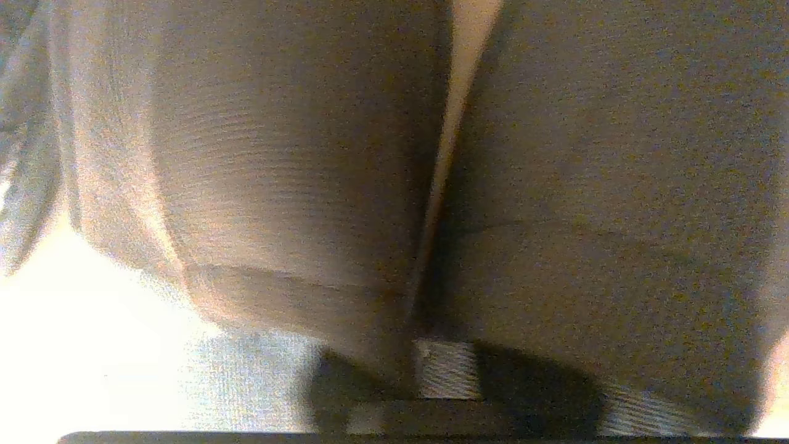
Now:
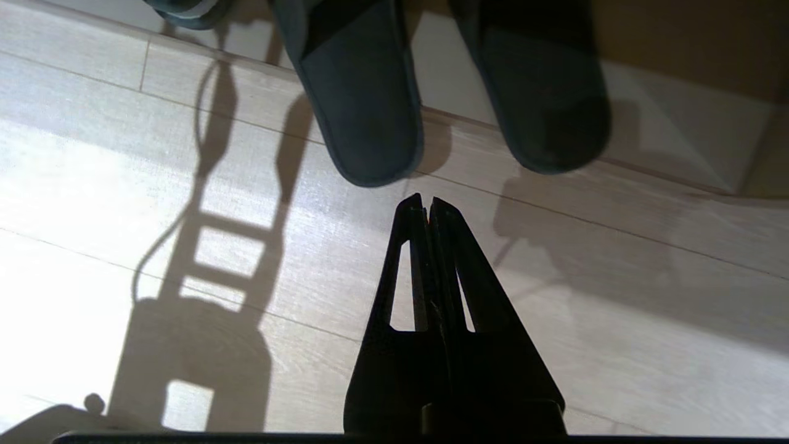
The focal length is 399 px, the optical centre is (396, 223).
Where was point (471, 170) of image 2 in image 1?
out of view
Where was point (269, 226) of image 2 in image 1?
out of view
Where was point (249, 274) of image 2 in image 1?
out of view
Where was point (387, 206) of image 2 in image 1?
out of view
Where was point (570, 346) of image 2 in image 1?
out of view
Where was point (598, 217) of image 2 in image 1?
out of view
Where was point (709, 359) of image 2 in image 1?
out of view
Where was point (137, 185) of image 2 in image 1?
out of view
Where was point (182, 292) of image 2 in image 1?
out of view
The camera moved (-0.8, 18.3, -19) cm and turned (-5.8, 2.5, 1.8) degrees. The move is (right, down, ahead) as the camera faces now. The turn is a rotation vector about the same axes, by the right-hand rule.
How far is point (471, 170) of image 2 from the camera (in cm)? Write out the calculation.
Match in image 1: out of view, so can't triangulate
Estimated depth ≈ 39.6 cm
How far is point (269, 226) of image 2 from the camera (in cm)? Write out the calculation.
Match in image 1: out of view, so can't triangulate
Estimated depth ≈ 42.8 cm
